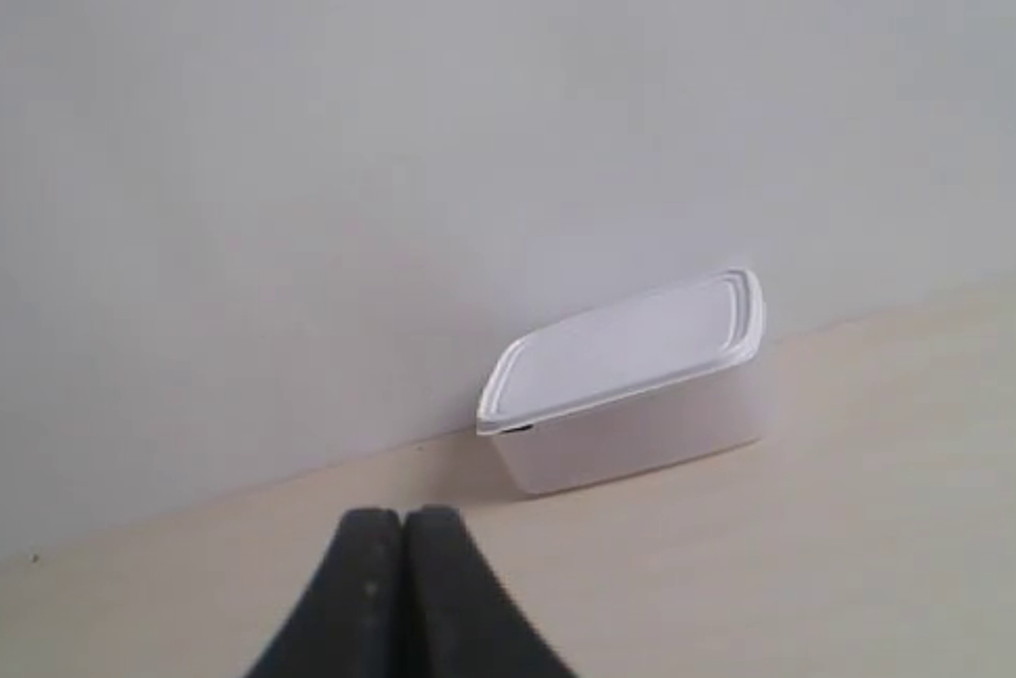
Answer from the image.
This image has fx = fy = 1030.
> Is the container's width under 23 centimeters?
Yes.
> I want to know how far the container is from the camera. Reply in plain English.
Measured from the camera, the container is 60 centimeters away.
